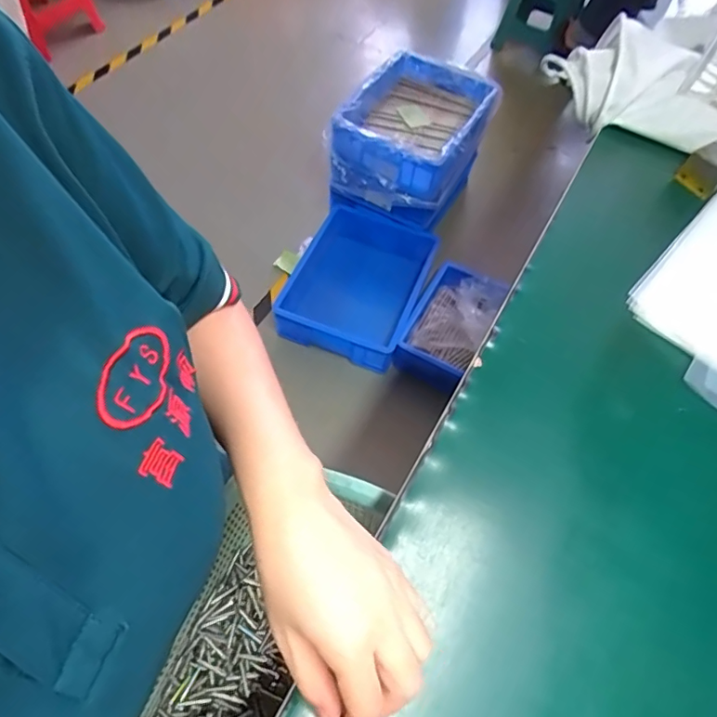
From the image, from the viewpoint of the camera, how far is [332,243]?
144.7cm

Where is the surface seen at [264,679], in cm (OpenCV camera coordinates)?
(-7.2, 24.5, 40.0)

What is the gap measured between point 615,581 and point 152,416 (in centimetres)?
31.6

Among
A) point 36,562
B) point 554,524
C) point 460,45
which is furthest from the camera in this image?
point 460,45

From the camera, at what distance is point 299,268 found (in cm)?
146.4

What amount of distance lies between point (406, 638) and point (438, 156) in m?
1.102

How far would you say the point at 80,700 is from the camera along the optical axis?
19.0 cm

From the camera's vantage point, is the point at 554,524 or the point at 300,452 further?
the point at 554,524

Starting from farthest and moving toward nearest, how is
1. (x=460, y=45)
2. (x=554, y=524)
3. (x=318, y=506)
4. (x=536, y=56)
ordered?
1. (x=460, y=45)
2. (x=536, y=56)
3. (x=554, y=524)
4. (x=318, y=506)

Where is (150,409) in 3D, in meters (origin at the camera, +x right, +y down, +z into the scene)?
(-0.090, 0.022, 0.227)

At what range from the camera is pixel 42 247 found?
19.9 cm

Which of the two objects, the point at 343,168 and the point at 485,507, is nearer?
the point at 485,507

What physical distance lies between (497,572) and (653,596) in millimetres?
103

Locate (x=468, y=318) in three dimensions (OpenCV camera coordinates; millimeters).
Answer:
(255, -93, 1212)

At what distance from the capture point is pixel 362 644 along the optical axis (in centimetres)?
25.6

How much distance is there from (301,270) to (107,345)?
1.282m

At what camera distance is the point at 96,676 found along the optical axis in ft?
0.639

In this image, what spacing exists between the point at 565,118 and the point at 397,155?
756mm

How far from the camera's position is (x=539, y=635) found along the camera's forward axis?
0.332 metres

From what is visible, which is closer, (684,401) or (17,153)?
(17,153)

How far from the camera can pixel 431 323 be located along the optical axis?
1236 mm

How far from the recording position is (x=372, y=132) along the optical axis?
1.198m
